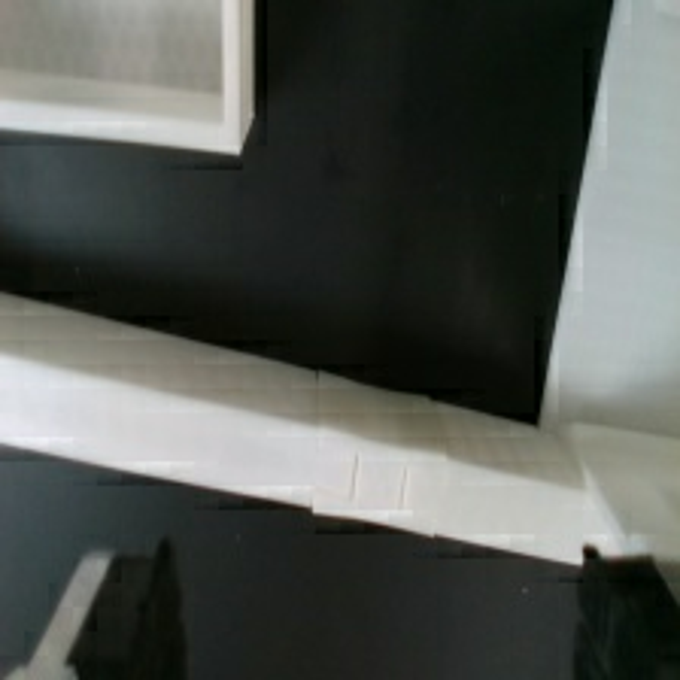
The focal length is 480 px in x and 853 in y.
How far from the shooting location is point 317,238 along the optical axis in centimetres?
19.7

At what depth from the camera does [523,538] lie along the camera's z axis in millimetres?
202

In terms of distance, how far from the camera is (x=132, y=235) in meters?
0.190

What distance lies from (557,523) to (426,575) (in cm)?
6.4

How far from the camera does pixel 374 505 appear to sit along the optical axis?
0.635 feet

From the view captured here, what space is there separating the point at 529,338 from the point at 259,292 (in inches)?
4.71

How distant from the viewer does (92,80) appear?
17.5cm

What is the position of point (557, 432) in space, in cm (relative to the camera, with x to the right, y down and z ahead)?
(9.9, 2.6, 22.6)

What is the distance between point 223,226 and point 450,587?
147 millimetres

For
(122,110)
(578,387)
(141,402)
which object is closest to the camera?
(122,110)

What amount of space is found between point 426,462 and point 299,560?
0.241 feet

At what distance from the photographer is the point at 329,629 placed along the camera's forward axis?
0.239 meters

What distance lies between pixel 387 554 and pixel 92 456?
0.131 m

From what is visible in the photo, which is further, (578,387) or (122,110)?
(578,387)

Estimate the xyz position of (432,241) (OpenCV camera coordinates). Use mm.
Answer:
(37, -22, 201)

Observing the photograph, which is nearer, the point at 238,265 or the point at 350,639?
the point at 238,265

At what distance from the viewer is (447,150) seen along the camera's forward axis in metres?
0.194

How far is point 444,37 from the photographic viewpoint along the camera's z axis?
0.606 ft

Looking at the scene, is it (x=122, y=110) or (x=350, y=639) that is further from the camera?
(x=350, y=639)

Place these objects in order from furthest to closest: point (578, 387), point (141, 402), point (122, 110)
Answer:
point (578, 387) > point (141, 402) > point (122, 110)

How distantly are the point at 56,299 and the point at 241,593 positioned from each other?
0.356 ft

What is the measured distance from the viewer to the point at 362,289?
0.203 metres

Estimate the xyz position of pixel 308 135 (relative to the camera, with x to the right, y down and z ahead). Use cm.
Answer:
(-1.4, -4.4, 18.8)
